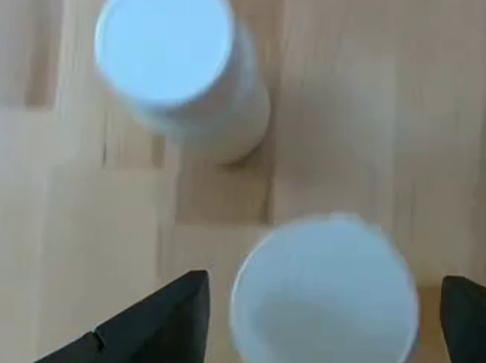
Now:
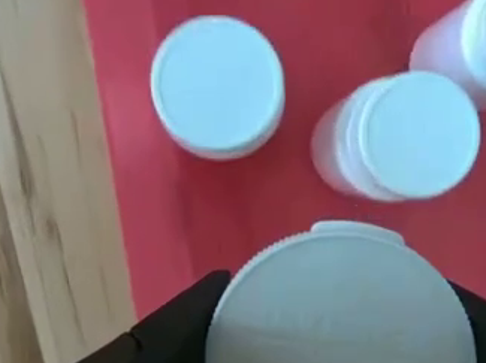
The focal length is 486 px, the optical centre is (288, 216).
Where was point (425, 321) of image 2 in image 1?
moved
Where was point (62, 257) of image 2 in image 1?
out of view
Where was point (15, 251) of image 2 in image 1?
out of view
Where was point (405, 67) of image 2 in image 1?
out of view
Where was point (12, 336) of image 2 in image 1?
out of view
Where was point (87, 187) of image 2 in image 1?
out of view
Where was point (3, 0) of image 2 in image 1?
out of view
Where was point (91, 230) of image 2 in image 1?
out of view
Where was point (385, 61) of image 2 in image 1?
out of view
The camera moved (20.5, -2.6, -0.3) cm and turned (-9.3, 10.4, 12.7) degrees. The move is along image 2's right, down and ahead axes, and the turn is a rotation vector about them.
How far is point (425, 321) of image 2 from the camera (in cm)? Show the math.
Match in image 1: it moved, so can't triangulate
Depth ≈ 7.9 cm
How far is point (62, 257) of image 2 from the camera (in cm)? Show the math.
Match in image 1: out of view, so can't triangulate
Depth ≈ 19.8 cm
